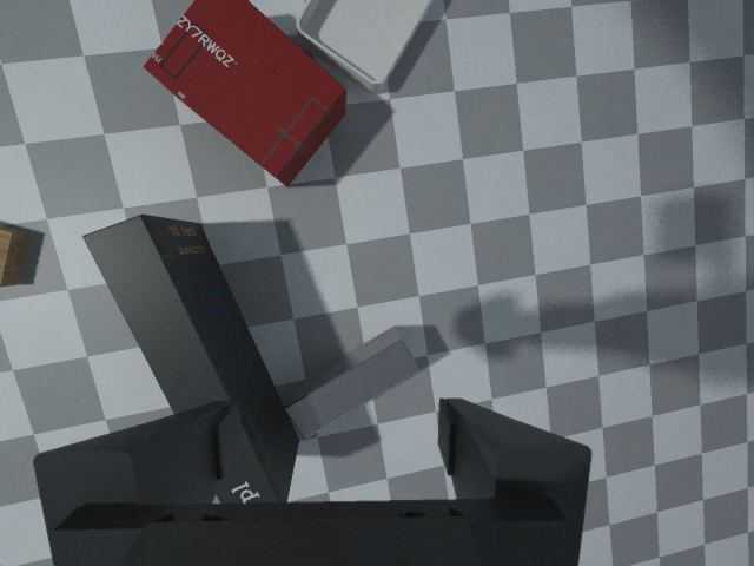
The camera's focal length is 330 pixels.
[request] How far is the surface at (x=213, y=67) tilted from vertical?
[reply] 90°.
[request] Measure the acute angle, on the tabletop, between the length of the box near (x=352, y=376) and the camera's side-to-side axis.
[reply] 29°.
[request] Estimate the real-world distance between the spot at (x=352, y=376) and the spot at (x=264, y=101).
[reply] 17 cm.
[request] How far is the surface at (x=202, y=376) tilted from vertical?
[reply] 90°.
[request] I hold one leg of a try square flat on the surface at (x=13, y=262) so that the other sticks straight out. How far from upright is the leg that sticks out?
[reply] 90°.
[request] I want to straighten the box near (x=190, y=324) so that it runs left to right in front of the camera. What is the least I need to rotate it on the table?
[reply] 69°.
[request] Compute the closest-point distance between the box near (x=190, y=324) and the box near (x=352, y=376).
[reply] 1 cm.
